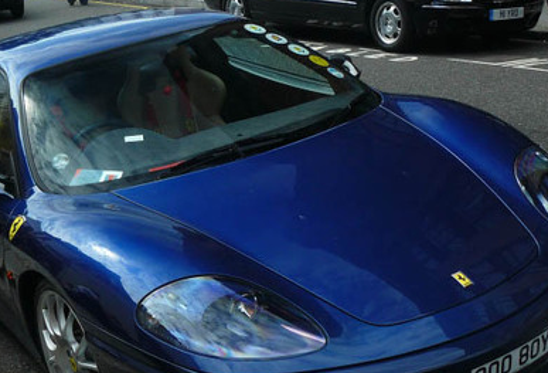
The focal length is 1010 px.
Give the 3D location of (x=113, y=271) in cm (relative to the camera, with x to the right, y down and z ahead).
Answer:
(-50, 27, 317)

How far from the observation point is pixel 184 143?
3907 millimetres

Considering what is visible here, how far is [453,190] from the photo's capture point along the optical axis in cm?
357

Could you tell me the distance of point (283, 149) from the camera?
3.84 metres

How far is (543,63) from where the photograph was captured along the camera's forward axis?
35.4 feet

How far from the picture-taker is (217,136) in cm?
395

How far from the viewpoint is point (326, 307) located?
9.71ft

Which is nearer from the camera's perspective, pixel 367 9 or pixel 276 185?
pixel 276 185

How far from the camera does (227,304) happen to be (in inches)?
117

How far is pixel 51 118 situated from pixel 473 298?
1.88 m

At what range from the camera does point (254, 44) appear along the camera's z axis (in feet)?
15.2

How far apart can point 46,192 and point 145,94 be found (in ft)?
2.09

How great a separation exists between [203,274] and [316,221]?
47cm

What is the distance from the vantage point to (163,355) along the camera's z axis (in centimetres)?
290

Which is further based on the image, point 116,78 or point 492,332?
point 116,78

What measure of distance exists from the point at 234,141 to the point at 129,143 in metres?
0.41

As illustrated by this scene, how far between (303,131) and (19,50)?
1.41 m

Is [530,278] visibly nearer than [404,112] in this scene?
Yes

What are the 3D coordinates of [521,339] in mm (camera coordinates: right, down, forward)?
(720, 445, 2993)

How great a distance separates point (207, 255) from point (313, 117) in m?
1.17

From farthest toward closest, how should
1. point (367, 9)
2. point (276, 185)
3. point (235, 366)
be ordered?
1. point (367, 9)
2. point (276, 185)
3. point (235, 366)

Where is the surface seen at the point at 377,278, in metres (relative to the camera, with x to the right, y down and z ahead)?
(0.31, 0.28, 3.07)

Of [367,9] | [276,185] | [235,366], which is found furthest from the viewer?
[367,9]
